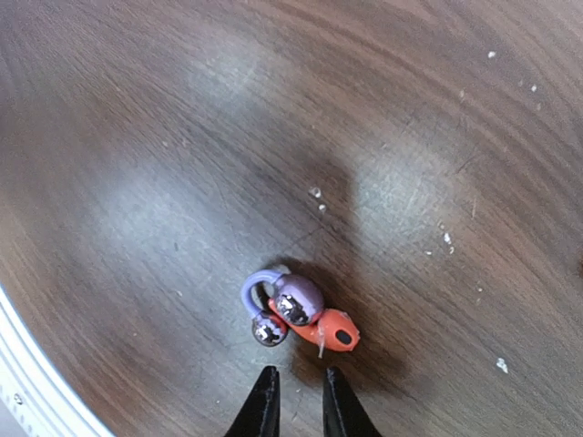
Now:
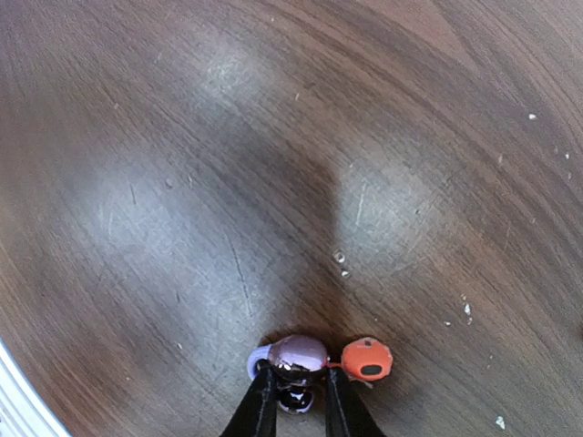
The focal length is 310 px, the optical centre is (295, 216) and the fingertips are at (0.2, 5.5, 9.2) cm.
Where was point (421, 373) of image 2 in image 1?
[409, 307]
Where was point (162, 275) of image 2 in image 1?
[162, 227]
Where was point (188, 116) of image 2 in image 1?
[178, 87]
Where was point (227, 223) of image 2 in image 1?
[215, 173]
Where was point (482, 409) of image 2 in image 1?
[479, 348]
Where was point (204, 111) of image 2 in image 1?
[192, 81]
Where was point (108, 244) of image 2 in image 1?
[115, 206]
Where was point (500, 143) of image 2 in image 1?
[460, 79]
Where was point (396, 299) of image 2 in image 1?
[373, 230]
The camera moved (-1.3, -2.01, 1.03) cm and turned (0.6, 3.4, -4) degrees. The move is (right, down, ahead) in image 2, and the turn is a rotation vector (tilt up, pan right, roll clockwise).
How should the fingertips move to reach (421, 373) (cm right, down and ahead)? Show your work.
In image 1: (409, 307)
Lens distortion: too large to triangulate
Depth by eye ≈ 9.5 cm
Right of the camera ≈ 4.5 cm
Down from the camera ≈ 5.6 cm
From the fingertips = (right, down, depth) - fingertips = (4.5, 5.6, 9.5) - (0.2, 5.5, 9.2) = (4.3, 0.1, 0.3) cm
Between the fingers? maybe
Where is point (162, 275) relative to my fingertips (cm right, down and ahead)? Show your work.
In image 1: (162, 227)
Lens distortion: too large to triangulate
Depth by eye ≈ 10.5 cm
Right of the camera ≈ -4.9 cm
Down from the camera ≈ 2.2 cm
From the fingertips = (right, down, depth) - fingertips = (-4.9, 2.2, 10.5) - (0.2, 5.5, 9.2) = (-5.1, -3.3, 1.3) cm
Between the fingers? no
